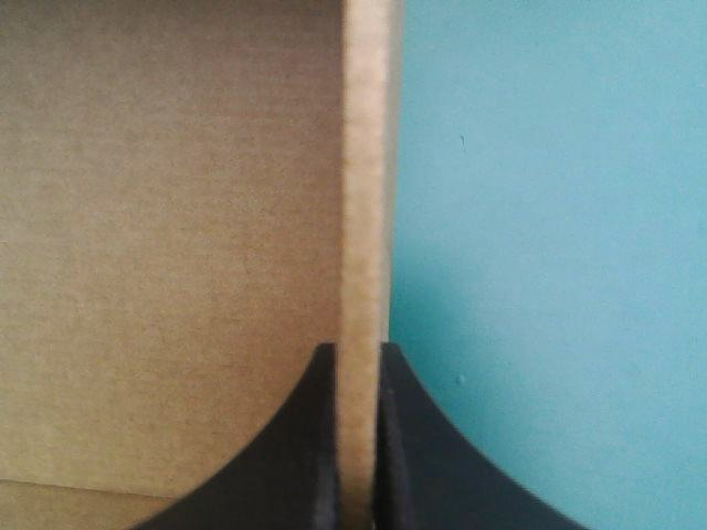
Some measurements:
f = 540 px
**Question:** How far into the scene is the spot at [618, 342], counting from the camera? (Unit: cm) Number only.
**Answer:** 34.5

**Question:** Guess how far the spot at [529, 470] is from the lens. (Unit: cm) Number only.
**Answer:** 34.1

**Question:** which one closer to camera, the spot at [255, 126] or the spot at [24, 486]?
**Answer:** spot at [255, 126]

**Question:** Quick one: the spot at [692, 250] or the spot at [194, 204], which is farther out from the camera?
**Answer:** spot at [692, 250]

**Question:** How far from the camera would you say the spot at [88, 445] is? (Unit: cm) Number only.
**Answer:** 17.6

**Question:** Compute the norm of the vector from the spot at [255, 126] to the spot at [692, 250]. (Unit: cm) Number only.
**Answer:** 31.1

